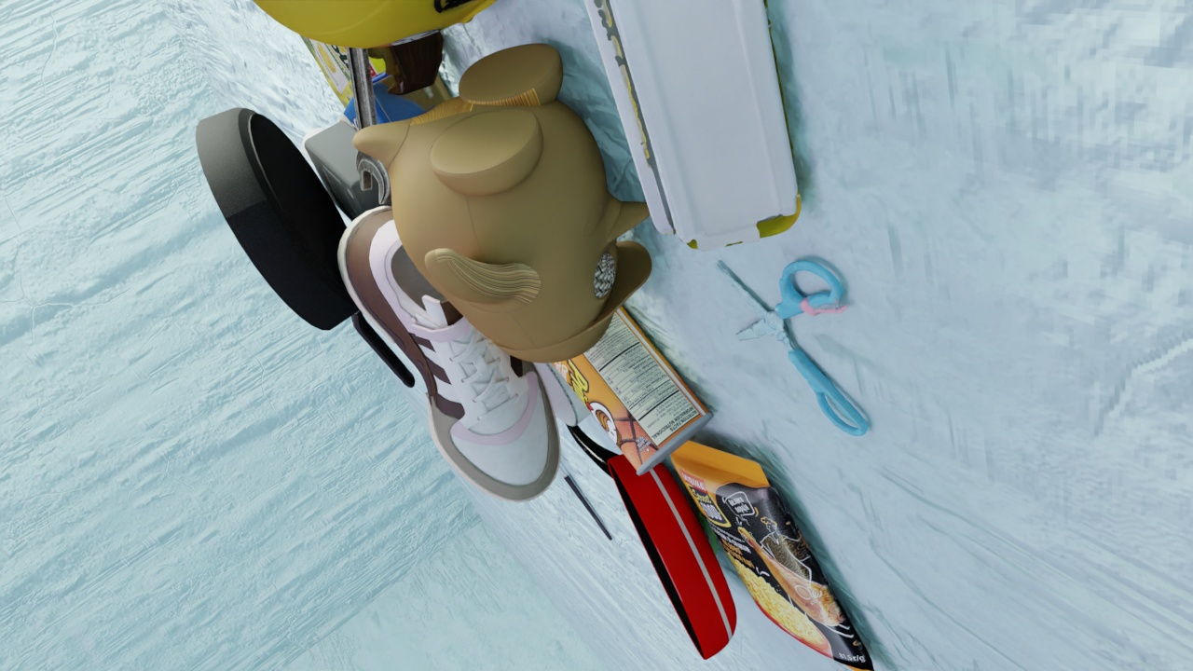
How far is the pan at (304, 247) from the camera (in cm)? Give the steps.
Edges: (235, 107), (410, 387)
True size across the line of sight ≈ 30.9 cm
Apparent size = √((410 − 235)² + (387 − 107)²) = 330 px
Focal length ≈ 860 px
Distance = focal length × true size ÷ apparent size = 860 × 30.9 ÷ 330 = 80.5 cm
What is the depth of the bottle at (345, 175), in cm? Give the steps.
Edges: (321, 128), (363, 213)
True size across the line of sight ≈ 8.9 cm
Apparent size = √((363 − 321)² + (213 − 128)²) = 95 px
Distance = focal length × true size ÷ apparent size = 860 × 8.9 ÷ 95 = 80.6 cm
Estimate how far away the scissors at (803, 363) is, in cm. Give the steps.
Edges: (812, 259), (843, 431)
True size across the line of sight ≈ 9.9 cm
Apparent size = √((843 − 812)² + (431 − 259)²) = 175 px
Distance = focal length × true size ÷ apparent size = 860 × 9.9 ÷ 175 = 48.7 cm
